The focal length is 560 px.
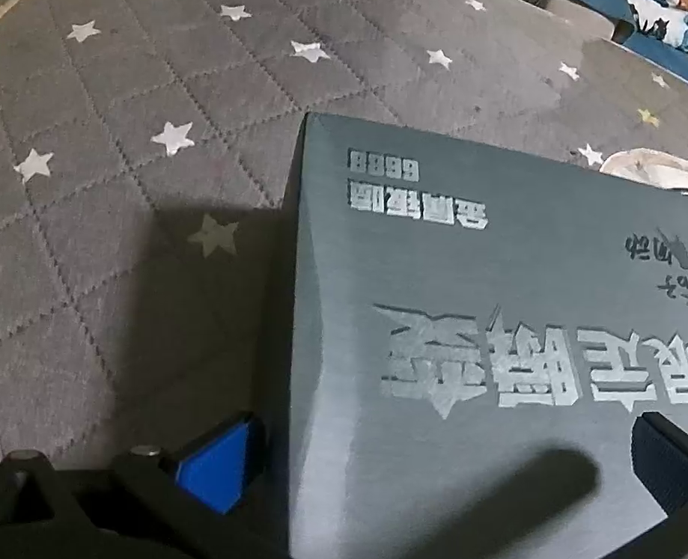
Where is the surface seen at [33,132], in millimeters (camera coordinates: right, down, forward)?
(-168, -76, 257)

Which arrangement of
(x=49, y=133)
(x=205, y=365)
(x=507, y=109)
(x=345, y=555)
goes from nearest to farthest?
(x=345, y=555)
(x=205, y=365)
(x=49, y=133)
(x=507, y=109)

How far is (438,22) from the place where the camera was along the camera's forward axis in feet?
1.366

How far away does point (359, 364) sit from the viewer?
14.2cm

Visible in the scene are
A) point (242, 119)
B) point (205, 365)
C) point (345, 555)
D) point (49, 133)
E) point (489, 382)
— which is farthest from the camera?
point (242, 119)

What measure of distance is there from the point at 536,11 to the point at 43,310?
0.508 meters

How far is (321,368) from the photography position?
0.140 m

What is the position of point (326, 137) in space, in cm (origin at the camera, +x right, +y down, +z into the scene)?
(-0.7, -4.8, 18.6)

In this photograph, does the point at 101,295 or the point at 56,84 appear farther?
the point at 56,84

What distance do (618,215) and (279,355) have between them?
13.8 cm

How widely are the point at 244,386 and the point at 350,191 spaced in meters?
0.087

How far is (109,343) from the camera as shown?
20.6 cm

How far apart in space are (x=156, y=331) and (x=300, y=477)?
0.377 feet

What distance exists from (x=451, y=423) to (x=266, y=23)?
12.45 inches

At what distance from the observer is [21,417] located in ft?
0.587

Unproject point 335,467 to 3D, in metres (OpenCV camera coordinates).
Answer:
(-0.003, 0.043, 0.125)

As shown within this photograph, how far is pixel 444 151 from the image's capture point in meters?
0.195

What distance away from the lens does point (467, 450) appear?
0.438ft

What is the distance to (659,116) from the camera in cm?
43.6

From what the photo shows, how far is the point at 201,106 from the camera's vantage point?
0.962ft

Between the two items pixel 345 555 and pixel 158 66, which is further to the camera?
pixel 158 66

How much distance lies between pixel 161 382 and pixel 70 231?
3.31 inches

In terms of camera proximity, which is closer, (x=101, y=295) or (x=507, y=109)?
(x=101, y=295)
